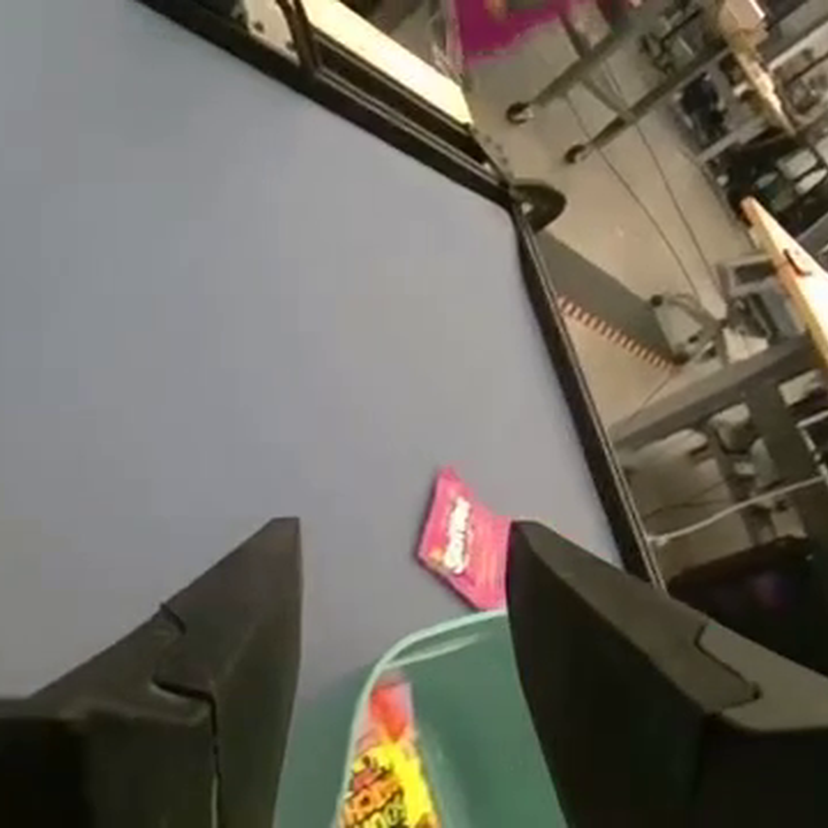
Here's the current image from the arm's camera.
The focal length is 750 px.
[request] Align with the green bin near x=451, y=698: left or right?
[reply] right
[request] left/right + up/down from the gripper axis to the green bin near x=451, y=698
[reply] right 1.6 in / down 7.7 in
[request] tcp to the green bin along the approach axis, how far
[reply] 7.5 in
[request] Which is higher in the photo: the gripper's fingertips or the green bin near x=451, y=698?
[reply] the gripper's fingertips
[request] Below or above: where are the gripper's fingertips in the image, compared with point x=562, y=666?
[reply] above
